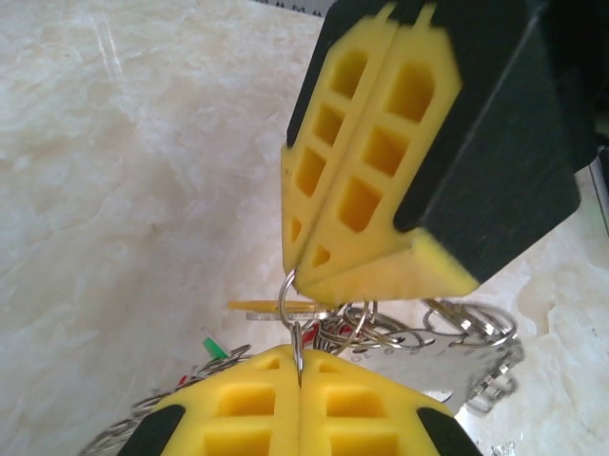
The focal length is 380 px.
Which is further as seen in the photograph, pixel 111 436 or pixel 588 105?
pixel 111 436

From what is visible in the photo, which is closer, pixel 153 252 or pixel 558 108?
pixel 558 108

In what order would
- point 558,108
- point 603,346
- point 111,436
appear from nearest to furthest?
point 558,108 < point 111,436 < point 603,346

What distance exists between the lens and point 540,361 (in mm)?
249

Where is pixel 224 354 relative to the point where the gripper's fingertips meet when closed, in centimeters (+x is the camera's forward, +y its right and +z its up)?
(13.5, -4.6, -4.2)

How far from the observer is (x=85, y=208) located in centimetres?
28.1

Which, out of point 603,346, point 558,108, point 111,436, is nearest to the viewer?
point 558,108

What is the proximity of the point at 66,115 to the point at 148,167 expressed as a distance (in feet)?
0.342

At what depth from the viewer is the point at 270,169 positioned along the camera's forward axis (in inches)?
12.79

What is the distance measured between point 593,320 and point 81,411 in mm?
345

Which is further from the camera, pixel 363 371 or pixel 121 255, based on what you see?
pixel 121 255

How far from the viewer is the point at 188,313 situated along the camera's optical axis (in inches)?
9.56

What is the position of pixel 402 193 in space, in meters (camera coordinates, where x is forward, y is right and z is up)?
(0.067, 0.019, 0.007)

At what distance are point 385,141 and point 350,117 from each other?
0.41 inches

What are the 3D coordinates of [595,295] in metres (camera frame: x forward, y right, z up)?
(0.285, 0.229, -0.050)

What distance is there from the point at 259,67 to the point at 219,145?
0.436 ft

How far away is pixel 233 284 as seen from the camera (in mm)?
259

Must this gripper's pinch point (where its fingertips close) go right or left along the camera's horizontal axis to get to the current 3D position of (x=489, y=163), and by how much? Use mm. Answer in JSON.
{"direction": "right", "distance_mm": 31}

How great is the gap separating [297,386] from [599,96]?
0.283 feet

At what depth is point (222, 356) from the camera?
0.749 feet

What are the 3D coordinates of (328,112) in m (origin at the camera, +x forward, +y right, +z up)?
(0.088, 0.007, 0.028)

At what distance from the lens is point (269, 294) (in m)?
0.257

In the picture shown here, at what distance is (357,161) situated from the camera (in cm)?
7.6

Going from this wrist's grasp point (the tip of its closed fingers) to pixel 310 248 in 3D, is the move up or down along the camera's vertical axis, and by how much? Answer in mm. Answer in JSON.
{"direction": "up", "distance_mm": 30}

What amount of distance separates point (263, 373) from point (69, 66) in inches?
16.75

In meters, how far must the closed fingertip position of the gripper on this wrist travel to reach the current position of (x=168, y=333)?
0.165

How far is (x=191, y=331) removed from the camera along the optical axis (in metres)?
0.237
